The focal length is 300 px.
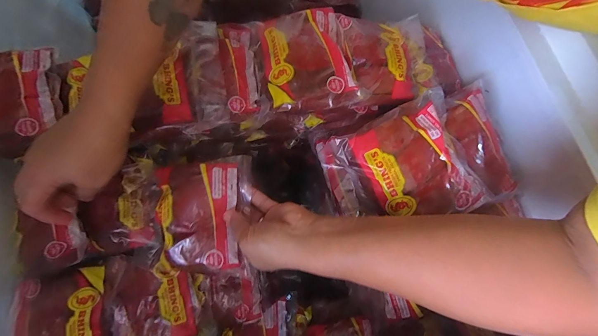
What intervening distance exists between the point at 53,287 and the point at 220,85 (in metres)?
0.31

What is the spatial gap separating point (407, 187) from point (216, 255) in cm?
22.1

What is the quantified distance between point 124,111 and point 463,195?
1.117 ft

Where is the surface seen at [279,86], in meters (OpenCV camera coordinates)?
(-0.023, -0.095, 0.345)

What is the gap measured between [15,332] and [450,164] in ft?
1.68

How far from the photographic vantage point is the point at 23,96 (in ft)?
1.08

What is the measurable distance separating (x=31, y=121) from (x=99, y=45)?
15.7 cm

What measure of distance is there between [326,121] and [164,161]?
23.3cm

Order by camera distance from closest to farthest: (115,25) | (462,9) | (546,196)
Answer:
(115,25) < (546,196) < (462,9)

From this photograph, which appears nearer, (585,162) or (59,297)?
(585,162)

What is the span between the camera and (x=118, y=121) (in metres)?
0.27

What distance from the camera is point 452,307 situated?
21.0 cm

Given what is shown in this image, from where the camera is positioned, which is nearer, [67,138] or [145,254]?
[67,138]

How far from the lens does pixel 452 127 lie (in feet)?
1.08

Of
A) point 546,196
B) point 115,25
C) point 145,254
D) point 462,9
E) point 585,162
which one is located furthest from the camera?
point 462,9

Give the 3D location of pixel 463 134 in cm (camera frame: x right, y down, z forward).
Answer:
(18.4, -3.8, 33.3)

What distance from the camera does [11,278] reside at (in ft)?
1.12

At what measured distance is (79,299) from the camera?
0.34 m

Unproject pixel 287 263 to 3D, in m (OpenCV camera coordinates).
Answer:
(-0.011, 0.092, 0.287)

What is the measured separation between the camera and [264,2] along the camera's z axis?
72.7 centimetres

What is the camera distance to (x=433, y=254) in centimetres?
21.9

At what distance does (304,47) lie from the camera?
356mm
